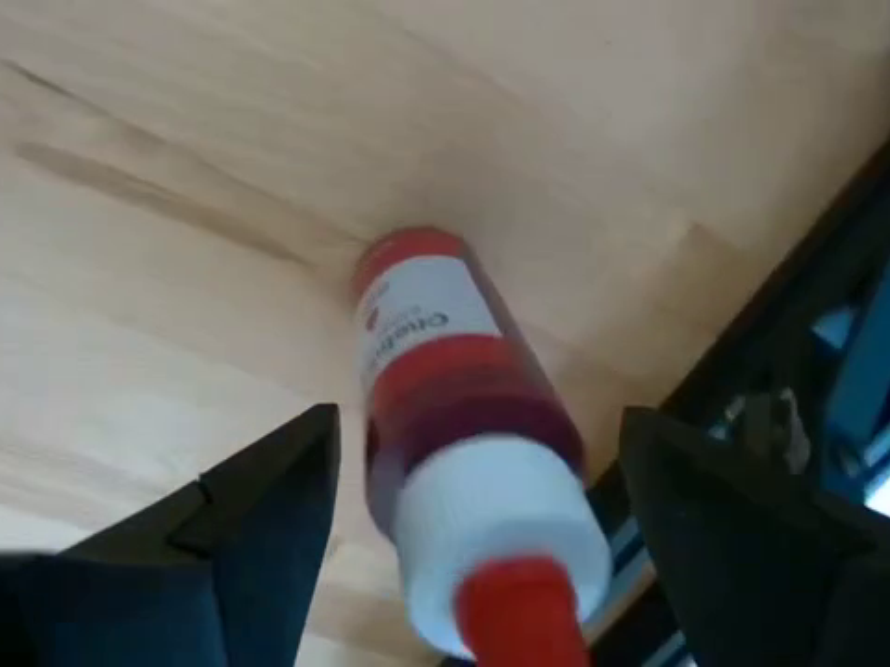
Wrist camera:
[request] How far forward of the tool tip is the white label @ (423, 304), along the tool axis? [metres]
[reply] 0.013 m.
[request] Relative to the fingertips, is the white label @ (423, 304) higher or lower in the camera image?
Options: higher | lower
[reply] higher
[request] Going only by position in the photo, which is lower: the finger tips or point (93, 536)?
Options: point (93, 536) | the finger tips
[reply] point (93, 536)
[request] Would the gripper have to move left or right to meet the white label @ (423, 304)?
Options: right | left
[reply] left
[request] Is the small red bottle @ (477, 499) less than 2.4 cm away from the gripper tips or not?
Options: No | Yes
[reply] No
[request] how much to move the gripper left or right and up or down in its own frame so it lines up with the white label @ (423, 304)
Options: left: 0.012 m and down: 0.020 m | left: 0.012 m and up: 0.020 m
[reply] left: 0.012 m and up: 0.020 m
